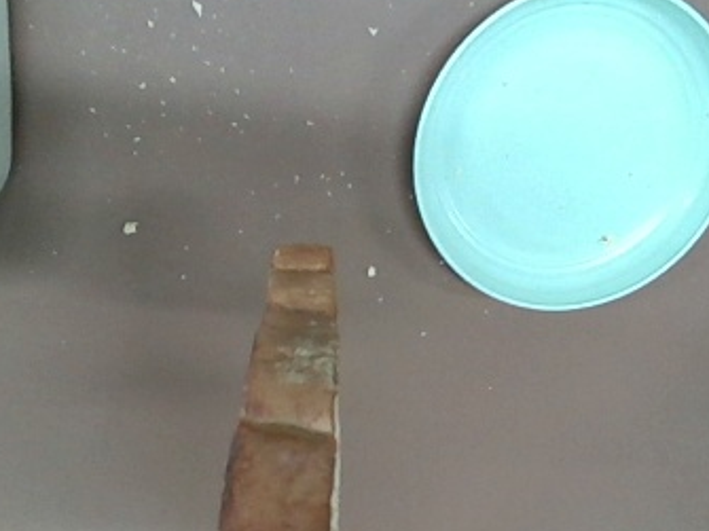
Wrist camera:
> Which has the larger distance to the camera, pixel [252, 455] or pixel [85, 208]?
pixel [85, 208]
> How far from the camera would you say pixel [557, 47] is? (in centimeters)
approx. 48.5 cm
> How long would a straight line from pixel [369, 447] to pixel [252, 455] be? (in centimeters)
approx. 45.8 cm
